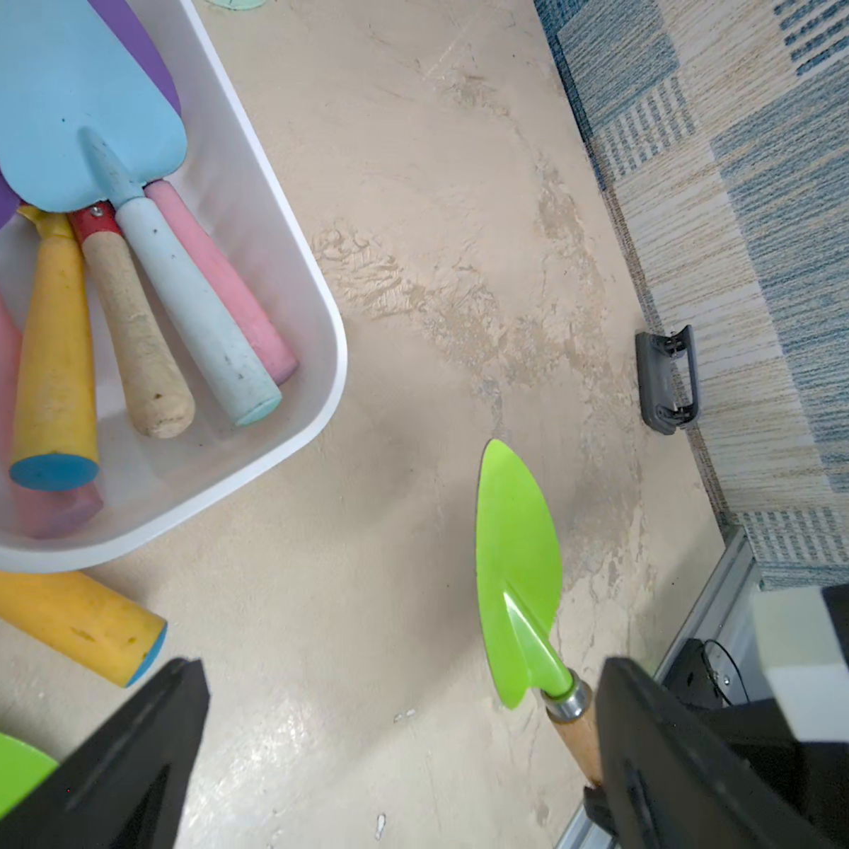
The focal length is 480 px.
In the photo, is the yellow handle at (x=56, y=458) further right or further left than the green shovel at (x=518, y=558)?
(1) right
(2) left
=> (2)
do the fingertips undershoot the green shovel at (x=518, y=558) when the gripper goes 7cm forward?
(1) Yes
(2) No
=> (1)
